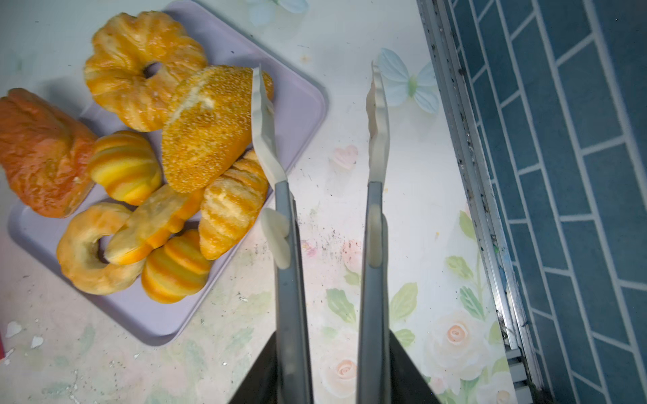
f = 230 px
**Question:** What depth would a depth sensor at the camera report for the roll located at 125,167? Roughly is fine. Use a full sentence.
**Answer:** From the lens, the roll located at 125,167 is about 27cm away.

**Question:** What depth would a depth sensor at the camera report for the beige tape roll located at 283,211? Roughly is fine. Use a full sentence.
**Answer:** I don't see the beige tape roll anywhere in the frame.

